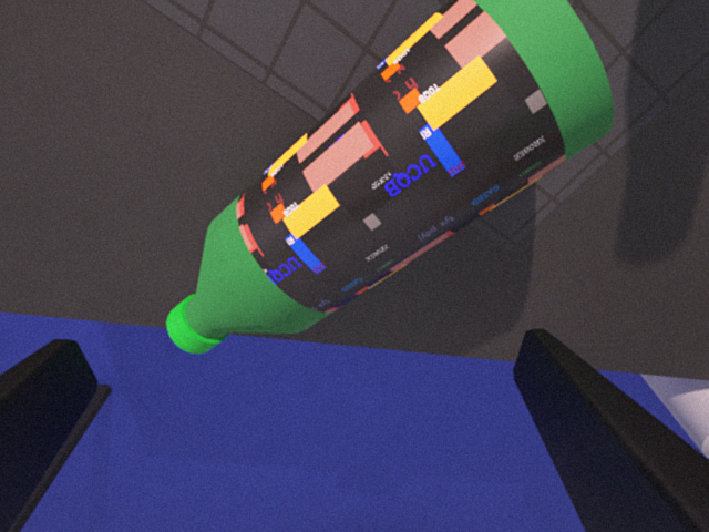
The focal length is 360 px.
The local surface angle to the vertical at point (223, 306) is 57°.
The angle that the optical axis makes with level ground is 55°.
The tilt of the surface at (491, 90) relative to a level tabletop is 22°.
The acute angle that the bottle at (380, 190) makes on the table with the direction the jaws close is 41°.
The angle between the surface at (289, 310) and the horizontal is 13°.
